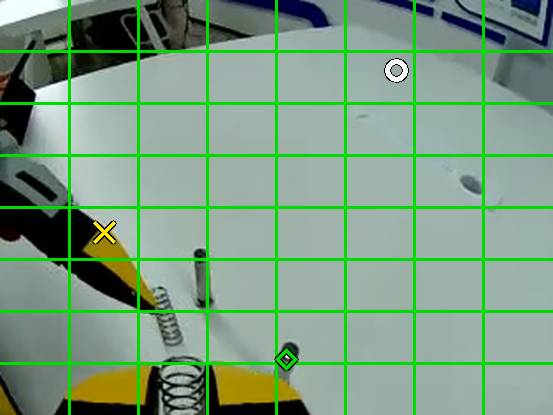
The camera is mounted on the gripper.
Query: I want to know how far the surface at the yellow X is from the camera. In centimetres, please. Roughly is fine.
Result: 17 centimeters
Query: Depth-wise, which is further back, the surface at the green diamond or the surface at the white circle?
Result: the surface at the white circle
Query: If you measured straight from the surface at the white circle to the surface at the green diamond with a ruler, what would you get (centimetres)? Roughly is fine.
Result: 77 centimeters
